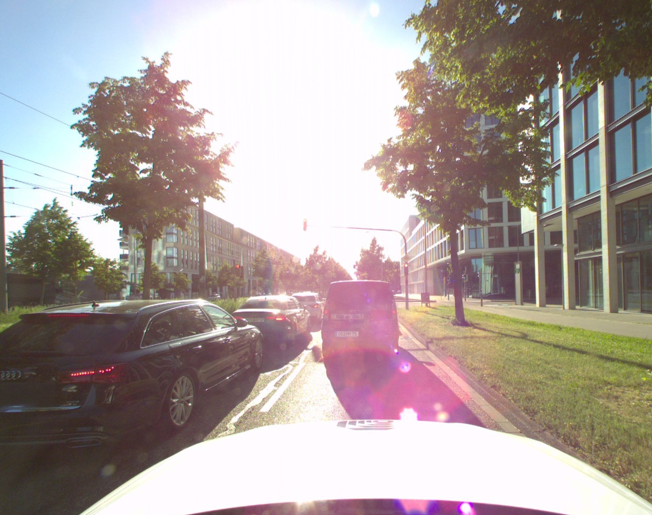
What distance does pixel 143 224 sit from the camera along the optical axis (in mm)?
15287

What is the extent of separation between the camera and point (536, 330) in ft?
36.4

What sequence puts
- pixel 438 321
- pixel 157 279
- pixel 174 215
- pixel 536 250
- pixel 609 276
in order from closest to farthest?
1. pixel 438 321
2. pixel 174 215
3. pixel 609 276
4. pixel 536 250
5. pixel 157 279

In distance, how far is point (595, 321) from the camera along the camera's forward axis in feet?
48.1

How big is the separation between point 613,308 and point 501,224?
2975cm

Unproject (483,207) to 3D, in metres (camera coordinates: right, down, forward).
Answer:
(6.13, -1.87, 13.01)

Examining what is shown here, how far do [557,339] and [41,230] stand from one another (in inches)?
1741

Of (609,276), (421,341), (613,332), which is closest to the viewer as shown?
(421,341)

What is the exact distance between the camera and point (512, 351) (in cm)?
726

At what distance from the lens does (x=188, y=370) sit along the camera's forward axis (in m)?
4.15

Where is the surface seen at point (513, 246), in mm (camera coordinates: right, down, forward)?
(26030, -1528, 45594)

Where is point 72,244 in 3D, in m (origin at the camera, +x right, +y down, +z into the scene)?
(-16.64, -0.70, 25.23)

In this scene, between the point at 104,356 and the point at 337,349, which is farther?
the point at 337,349

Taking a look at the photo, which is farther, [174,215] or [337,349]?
[174,215]

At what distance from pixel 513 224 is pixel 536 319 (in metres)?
33.7

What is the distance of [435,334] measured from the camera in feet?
33.3

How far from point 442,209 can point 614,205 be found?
1382 centimetres

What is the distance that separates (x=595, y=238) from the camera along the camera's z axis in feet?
75.4

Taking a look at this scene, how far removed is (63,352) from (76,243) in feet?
87.5

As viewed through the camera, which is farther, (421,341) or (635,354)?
(421,341)

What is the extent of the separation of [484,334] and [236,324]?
7.44 meters

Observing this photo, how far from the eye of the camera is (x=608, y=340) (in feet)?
27.3

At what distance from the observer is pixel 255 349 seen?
22.1 ft
